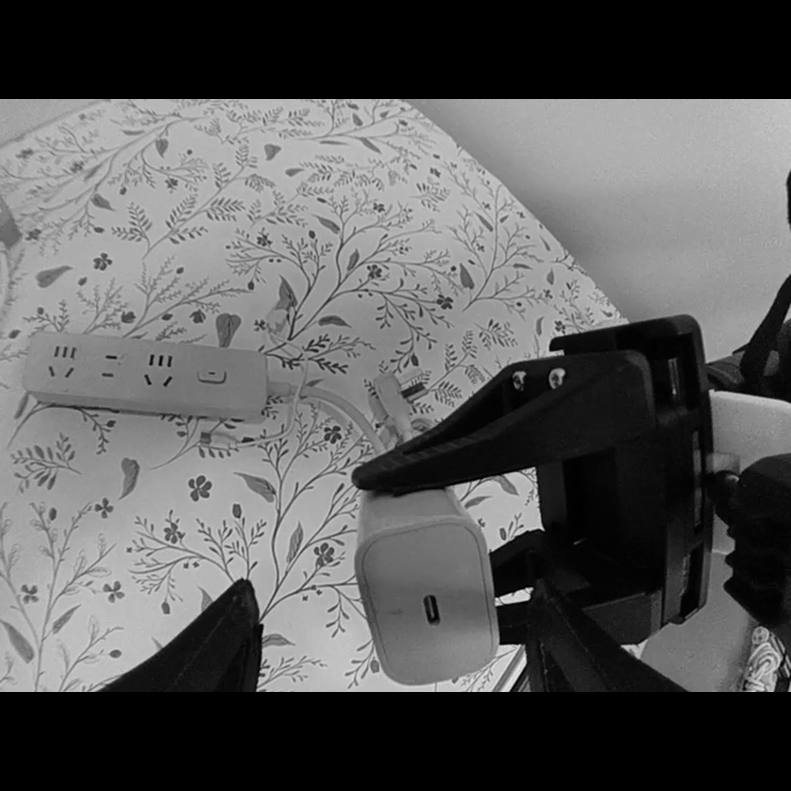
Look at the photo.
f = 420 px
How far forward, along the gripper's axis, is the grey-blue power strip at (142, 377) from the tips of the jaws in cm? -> Approx. 15.8 centimeters.
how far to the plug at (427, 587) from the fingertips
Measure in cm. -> Approx. 1.9 centimeters.
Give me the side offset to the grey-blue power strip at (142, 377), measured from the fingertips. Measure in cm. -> Left by 16.1 centimeters.
